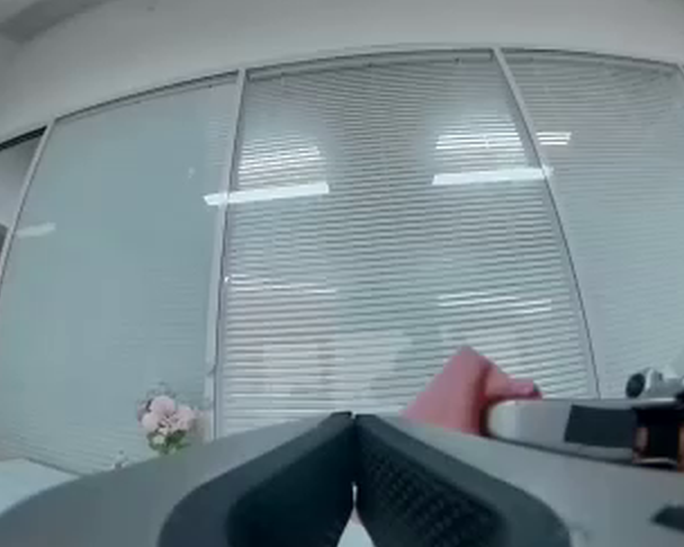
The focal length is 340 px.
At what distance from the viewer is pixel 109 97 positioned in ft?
4.290

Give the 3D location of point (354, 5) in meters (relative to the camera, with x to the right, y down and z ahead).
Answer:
(0.051, -1.262, 1.327)

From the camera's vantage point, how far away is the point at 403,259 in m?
0.977

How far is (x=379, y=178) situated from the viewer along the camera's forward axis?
1.064 meters

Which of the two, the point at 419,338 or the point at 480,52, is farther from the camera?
the point at 480,52

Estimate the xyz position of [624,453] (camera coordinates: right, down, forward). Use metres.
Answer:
(0.131, 0.088, 0.122)

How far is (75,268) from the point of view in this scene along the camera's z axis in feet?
3.579

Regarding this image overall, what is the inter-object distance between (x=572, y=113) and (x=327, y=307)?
1.156m

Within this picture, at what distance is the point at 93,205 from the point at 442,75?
4.840 ft

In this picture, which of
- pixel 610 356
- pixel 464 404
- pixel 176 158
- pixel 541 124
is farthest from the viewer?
pixel 176 158

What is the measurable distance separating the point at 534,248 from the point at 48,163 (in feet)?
6.719

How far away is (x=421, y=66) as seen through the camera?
1198 mm

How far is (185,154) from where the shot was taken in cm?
117.5

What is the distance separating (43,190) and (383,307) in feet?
5.106

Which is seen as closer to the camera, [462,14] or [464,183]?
[464,183]

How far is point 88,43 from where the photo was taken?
1530 mm

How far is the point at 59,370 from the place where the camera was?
38.95 inches

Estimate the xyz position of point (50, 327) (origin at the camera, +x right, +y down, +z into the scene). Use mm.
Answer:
(-1071, 216, 1037)

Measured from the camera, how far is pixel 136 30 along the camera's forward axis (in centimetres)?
148.7

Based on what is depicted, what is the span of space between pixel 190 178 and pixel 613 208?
1.474 metres

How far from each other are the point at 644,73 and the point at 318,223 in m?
1.657

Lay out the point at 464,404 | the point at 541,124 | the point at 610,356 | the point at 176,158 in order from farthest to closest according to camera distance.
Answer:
1. the point at 176,158
2. the point at 541,124
3. the point at 610,356
4. the point at 464,404

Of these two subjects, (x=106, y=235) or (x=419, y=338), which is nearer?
(x=419, y=338)
